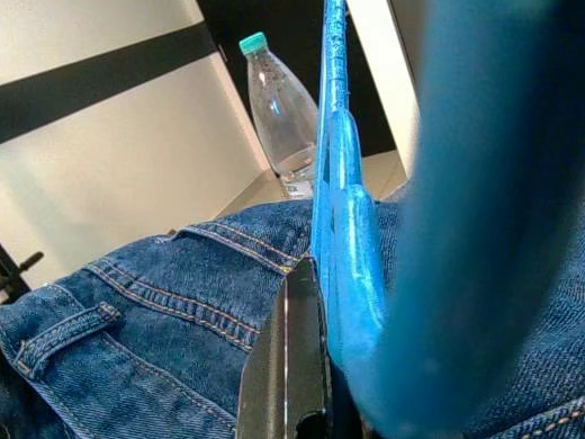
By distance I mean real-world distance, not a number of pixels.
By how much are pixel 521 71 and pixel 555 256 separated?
1.9cm

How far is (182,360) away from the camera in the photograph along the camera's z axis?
0.628 ft

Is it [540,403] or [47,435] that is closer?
[540,403]

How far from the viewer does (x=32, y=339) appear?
214 mm

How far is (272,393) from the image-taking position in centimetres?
6.7

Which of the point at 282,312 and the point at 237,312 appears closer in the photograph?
the point at 282,312

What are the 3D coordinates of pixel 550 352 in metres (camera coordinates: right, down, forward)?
(0.075, 0.039, 0.133)

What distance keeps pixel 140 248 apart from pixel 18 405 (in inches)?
3.73

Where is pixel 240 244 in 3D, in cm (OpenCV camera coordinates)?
(-2.3, 1.1, 19.7)

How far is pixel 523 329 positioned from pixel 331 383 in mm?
31

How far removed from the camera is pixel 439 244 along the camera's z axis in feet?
0.142

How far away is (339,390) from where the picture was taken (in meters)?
0.068

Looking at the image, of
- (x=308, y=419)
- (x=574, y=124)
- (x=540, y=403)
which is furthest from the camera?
(x=540, y=403)

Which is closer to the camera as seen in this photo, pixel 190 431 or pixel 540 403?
pixel 540 403

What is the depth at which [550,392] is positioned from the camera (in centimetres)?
12.7

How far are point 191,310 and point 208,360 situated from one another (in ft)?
0.081

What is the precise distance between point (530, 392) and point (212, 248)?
0.136m

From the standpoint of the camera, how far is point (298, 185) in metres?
0.554

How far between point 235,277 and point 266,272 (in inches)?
0.62

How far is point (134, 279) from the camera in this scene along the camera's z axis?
226mm

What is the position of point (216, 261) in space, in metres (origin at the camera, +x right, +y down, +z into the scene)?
(-0.034, 0.019, 0.204)

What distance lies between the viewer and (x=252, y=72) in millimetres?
517

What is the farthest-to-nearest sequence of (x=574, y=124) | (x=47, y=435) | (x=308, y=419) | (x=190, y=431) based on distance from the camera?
(x=47, y=435) → (x=190, y=431) → (x=308, y=419) → (x=574, y=124)
